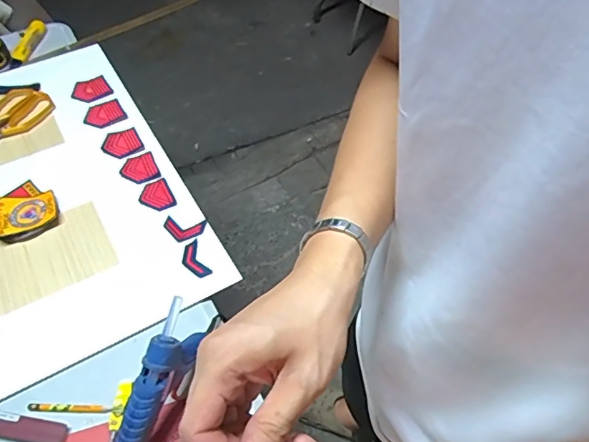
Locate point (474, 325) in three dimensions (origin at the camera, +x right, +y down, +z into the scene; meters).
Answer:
(0.108, 0.062, 0.297)

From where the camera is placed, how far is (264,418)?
0.870 ft

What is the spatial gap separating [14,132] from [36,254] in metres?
0.273

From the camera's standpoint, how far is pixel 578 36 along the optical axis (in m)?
0.187

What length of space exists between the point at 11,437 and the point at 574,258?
0.627 meters

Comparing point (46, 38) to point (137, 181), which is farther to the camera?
point (46, 38)

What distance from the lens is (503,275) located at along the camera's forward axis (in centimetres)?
26.0

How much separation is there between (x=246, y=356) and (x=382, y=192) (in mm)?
157

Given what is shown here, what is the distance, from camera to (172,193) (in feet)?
2.621

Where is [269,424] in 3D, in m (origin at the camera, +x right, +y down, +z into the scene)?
(-0.013, 0.108, 0.263)

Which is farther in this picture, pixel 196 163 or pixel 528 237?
pixel 196 163

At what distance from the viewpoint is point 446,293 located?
322mm

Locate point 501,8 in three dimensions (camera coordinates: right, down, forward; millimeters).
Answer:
(92, -94, 220)

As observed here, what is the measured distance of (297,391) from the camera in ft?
0.873

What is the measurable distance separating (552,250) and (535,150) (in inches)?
1.88

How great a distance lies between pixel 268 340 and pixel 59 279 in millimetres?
548

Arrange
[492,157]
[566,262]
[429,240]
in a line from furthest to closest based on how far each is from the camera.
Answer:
[429,240]
[492,157]
[566,262]

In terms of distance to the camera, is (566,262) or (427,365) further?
(427,365)

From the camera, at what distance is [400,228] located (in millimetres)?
370

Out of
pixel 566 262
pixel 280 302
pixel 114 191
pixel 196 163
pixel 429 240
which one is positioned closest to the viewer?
pixel 566 262

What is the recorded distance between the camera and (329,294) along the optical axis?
0.953 feet

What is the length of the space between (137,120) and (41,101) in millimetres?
193

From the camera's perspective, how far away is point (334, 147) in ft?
6.358
